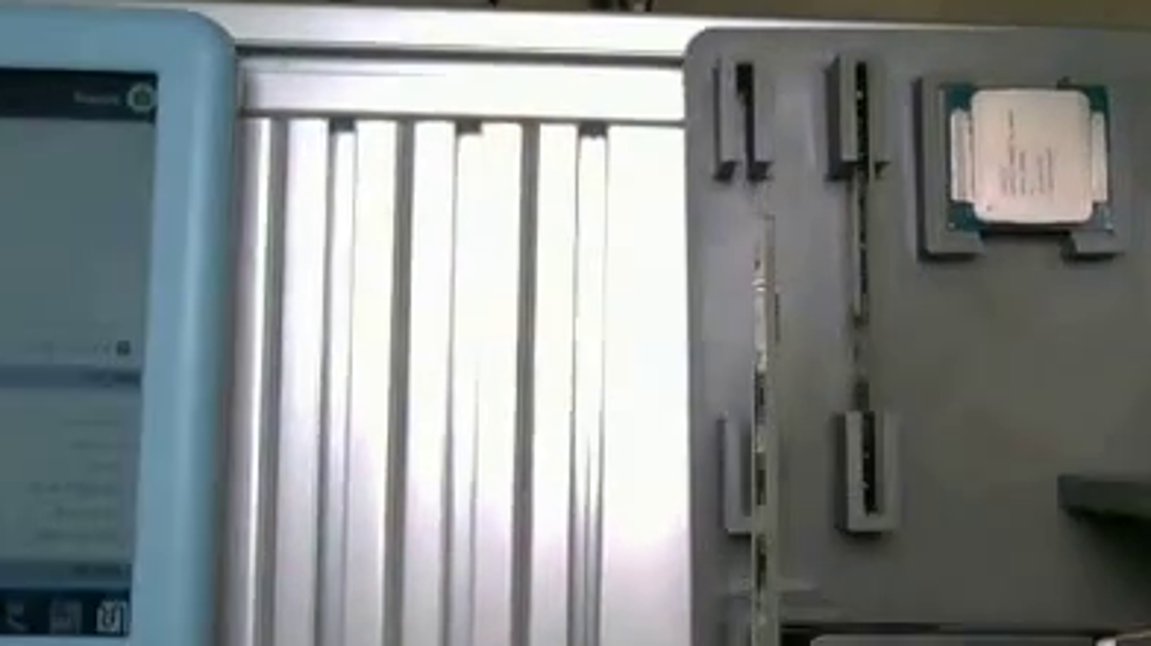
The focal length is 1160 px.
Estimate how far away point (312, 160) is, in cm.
36.9
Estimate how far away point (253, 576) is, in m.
0.359
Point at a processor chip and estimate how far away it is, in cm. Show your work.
Pixel: (1023, 145)
Edges: (949, 157), (1105, 157)
Span in the image = 1105 - 949 = 156 px
Actual span ≈ 4.9 cm
Depth = focal length · actual span / span in the image = 1160 · 4.9 / 156 = 36.4 cm
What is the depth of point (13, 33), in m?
0.331
